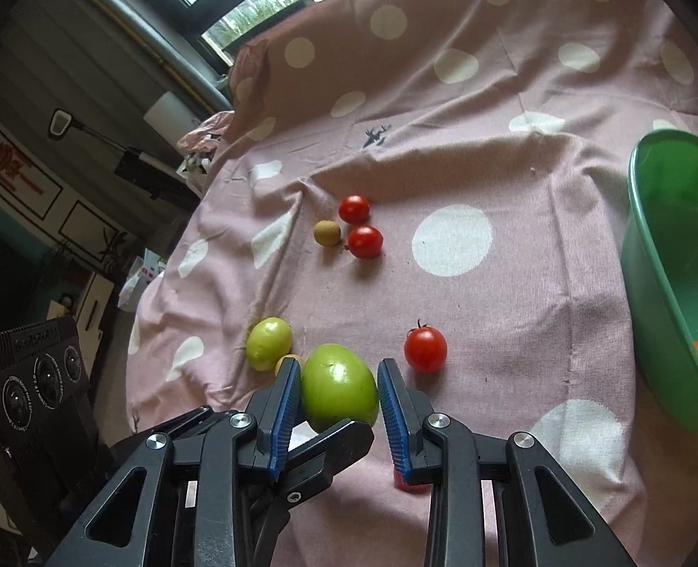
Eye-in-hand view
**Report the depth value at the large green fruit at pixel 339,393.**
106 millimeters

**How distant is the stemmed tomato at pixel 426,349 from the point at 393,377?**
70 millimeters

**Distance of the pink spotted cloth at pixel 506,327 relative to the point at 329,435?**
131 millimeters

**how far away is the pink spotted cloth at pixel 506,327 from the camera in this shot**
163 millimeters

**Is it more than 400 millimeters from the camera to the stemmed tomato at pixel 426,349? Return a boolean.**
false

**distance camera the point at 223,442**
64 millimeters

